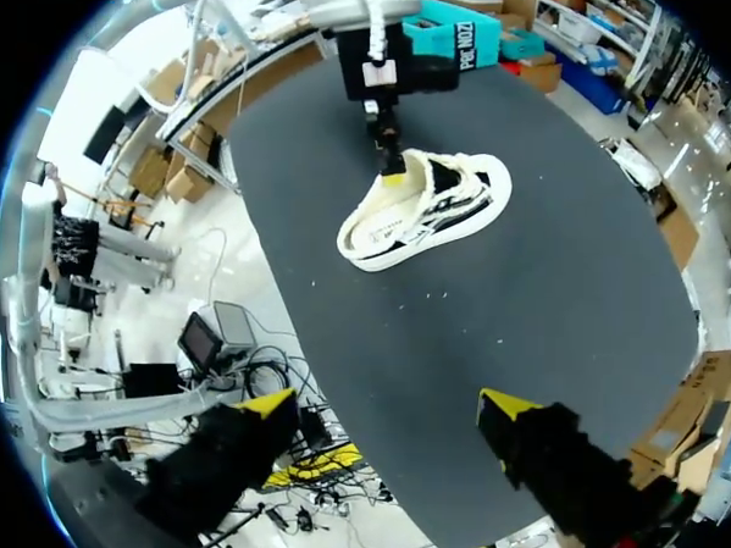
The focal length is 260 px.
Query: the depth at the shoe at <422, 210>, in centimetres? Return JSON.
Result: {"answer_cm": 26.3}
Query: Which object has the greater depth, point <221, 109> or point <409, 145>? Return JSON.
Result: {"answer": "point <221, 109>"}
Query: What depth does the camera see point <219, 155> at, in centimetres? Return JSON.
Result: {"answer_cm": 161.3}
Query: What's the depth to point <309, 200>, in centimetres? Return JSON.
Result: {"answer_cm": 42.8}
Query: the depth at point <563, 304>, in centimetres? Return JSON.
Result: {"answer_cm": 28.0}
